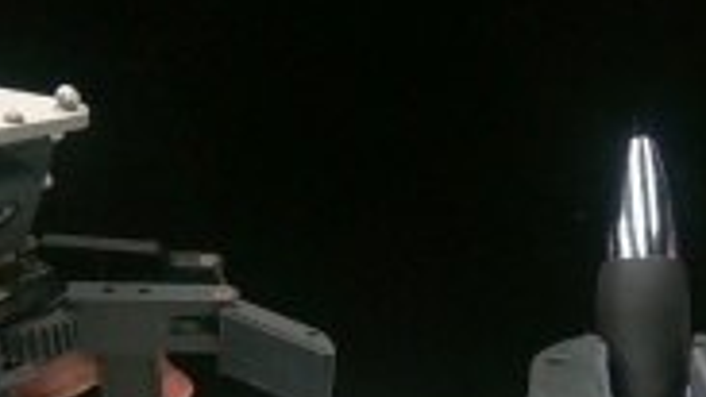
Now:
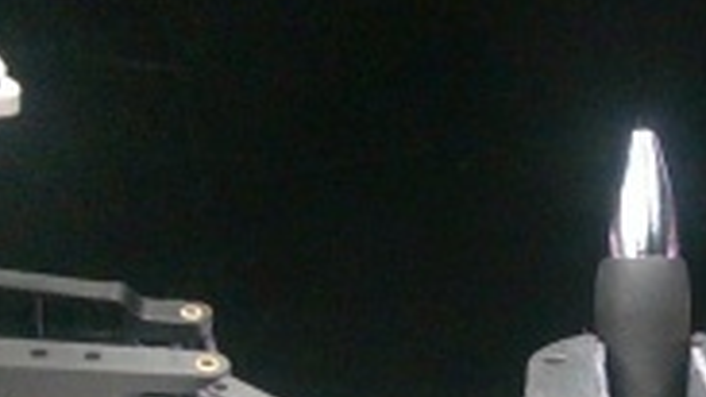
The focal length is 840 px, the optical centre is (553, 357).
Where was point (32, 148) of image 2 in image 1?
hidden
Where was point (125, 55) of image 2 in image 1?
[113, 53]
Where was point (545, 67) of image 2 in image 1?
[503, 41]
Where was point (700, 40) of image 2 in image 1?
[647, 7]
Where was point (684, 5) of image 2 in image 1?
out of view
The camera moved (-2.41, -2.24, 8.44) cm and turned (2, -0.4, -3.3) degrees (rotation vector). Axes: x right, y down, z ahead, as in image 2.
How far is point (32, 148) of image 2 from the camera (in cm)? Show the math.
In image 1: hidden, so can't triangulate
Depth by eye ≈ 79.1 cm
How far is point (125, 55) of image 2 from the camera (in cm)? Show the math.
In image 1: (113, 53)
Lens distortion: small
Without the rotation = (113, 53) rotated by (-2, 0.4, 3.3) degrees = (143, 63)
Shift in x = 143 − 125 = 18 px
Pixels from centre = 143 − 553 = -410 px
Depth = (focal length × move right − pixels from centre × move ahead) ÷ shift = (840 × (-2.41) − (-410) × 8.44) ÷ 18 = (-2024.4 − (-3460.4)) ÷ 18 = 1436 ÷ 18 = 79.8 cm
